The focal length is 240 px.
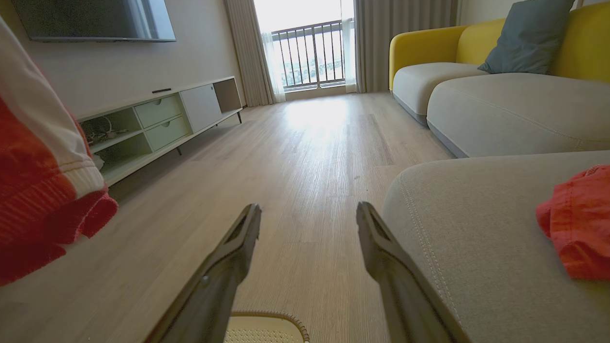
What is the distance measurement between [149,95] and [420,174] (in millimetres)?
1673

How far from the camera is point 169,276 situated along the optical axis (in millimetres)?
791

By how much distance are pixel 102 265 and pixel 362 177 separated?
3.742 ft

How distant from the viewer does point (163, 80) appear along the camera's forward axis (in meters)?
1.99

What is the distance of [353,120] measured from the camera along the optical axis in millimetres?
2130

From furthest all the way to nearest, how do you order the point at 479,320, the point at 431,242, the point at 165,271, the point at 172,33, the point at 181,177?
the point at 172,33 > the point at 181,177 > the point at 165,271 > the point at 431,242 > the point at 479,320

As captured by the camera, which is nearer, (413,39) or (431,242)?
(431,242)

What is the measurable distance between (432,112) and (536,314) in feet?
4.67

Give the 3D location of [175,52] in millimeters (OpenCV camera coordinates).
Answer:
(-1166, -1069, 2130)

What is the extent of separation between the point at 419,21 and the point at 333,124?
2.00 metres

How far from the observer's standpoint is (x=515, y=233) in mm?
269

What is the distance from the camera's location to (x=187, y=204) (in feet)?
3.97

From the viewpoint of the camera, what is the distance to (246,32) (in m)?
3.13

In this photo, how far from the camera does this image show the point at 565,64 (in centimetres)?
105.1

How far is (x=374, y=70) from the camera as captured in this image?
10.448 ft

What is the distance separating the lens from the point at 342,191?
1.09 metres

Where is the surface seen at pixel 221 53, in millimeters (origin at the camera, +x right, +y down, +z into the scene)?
(-1019, -1436, 2904)

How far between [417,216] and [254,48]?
11.208 feet

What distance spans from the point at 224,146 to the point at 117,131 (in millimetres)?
747

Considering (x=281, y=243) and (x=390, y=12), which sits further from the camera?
(x=390, y=12)

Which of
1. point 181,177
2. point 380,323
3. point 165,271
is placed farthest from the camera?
point 181,177

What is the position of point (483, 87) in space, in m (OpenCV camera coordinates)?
(0.793, -0.374, 1.036)

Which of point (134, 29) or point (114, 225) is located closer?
point (114, 225)
